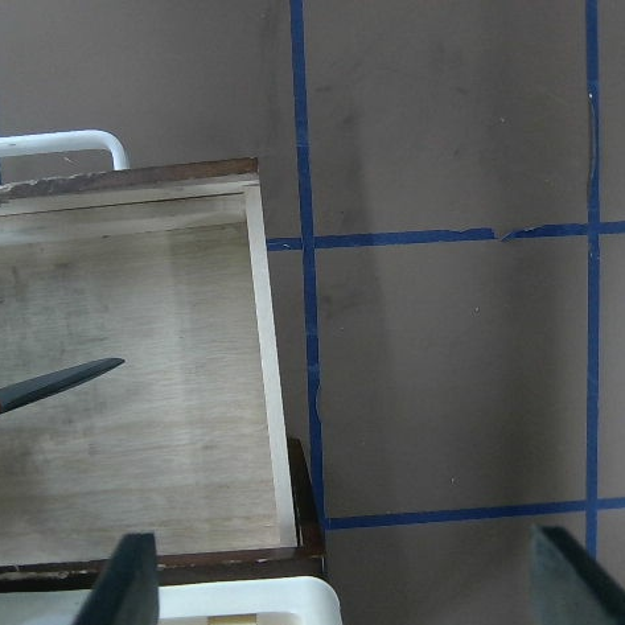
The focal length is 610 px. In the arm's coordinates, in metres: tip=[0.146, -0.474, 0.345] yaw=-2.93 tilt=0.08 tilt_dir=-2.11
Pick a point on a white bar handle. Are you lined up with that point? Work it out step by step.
White bar handle: at (77, 139)
Going straight down, the gripper lands at: (288, 372)
Offset right in the picture ≈ -0.123 m
Offset up in the picture ≈ 0.155 m
Picture right, in the arm's axes = (cos(yaw), sin(yaw)) = (cos(-2.93), sin(-2.93)) = (-0.978, -0.210)
Picture up, in the arm's axes = (-sin(yaw), cos(yaw)) = (0.210, -0.978)
Move = offset right × picture right + offset up × picture up = -0.123 × (-0.978, -0.210) + 0.155 × (0.210, -0.978) = (0.153, -0.126) m
Goal = tip + move = (0.146, -0.474) + (0.153, -0.126) = (0.299, -0.600) m
Distance to move = √(0.153² + (-0.126)²) = 0.198 m
Lined up (within 0.02 m)? 0.198 ≥ 0.02, so no
